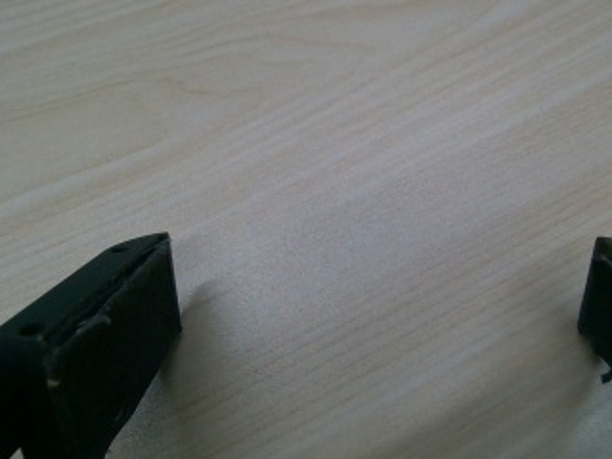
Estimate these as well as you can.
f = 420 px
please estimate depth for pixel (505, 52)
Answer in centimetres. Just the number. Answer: 13.1
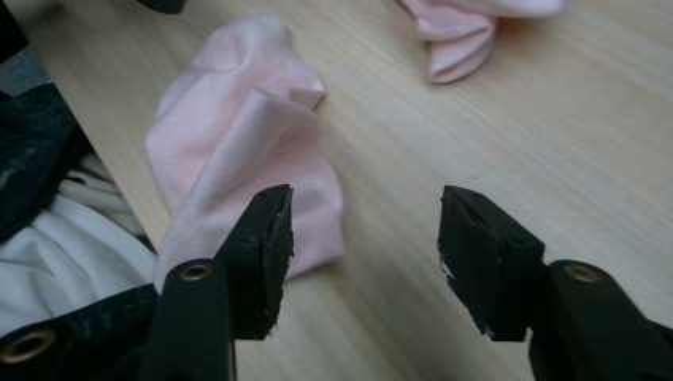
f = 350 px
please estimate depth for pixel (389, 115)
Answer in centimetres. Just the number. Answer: 15.1
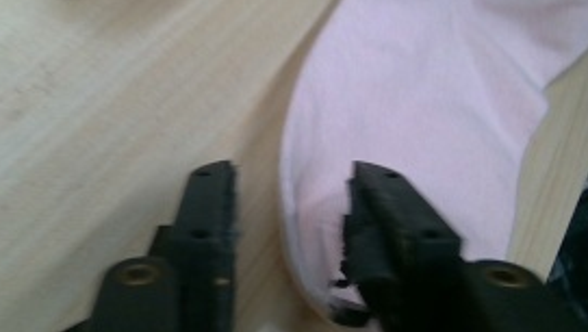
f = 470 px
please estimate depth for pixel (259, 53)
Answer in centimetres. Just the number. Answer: 13.9
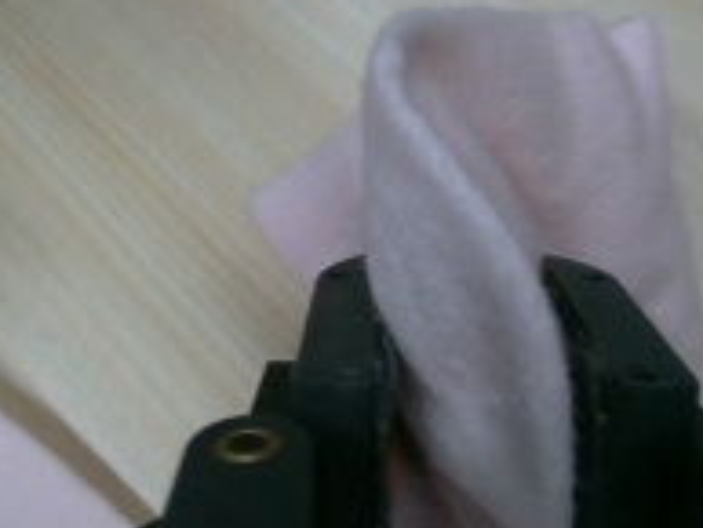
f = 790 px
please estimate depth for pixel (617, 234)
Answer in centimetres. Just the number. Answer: 11.4
